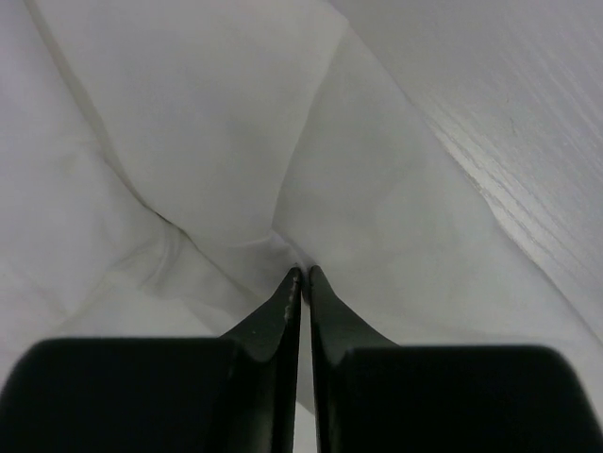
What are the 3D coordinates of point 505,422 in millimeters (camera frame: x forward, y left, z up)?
(30, -17, -16)

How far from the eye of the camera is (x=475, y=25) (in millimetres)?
123

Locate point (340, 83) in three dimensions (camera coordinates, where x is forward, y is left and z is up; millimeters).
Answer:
(131, -14, 51)

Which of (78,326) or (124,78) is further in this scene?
(78,326)

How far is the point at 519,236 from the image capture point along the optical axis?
0.456 feet

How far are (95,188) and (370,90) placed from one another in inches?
4.41

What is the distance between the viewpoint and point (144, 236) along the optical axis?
15.2cm

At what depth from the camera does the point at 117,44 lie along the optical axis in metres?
0.13

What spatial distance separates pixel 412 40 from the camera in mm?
126

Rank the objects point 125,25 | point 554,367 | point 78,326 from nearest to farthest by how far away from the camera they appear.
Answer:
point 554,367, point 125,25, point 78,326

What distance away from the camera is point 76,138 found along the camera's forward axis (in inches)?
5.62

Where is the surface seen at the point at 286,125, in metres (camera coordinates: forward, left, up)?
(0.134, 0.005, 0.037)

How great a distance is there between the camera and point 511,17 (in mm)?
122

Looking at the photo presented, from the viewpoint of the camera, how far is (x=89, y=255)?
152 mm

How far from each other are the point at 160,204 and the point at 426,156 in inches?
4.06

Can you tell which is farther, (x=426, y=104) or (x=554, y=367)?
(x=426, y=104)

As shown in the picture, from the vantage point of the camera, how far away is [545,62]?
124mm

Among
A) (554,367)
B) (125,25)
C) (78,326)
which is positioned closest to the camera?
(554,367)

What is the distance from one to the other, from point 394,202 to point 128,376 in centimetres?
11.8

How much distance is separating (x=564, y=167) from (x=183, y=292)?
15.5 cm

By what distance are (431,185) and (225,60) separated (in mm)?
87

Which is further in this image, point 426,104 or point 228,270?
point 228,270

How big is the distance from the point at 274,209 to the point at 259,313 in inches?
2.11
